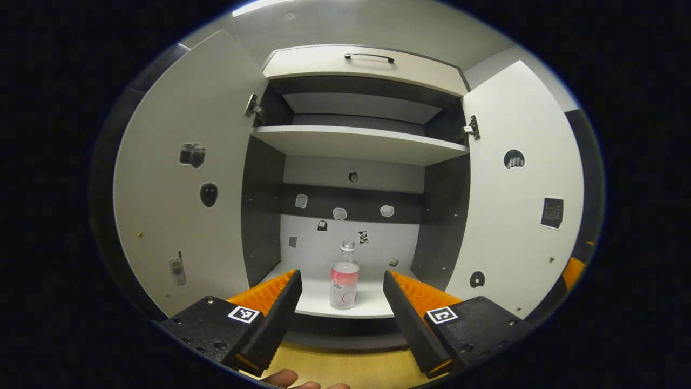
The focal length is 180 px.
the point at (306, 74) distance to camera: 29 centimetres
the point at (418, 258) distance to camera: 51 centimetres
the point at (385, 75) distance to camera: 28 centimetres
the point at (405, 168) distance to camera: 56 centimetres
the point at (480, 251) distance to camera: 23 centimetres
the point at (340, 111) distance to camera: 52 centimetres
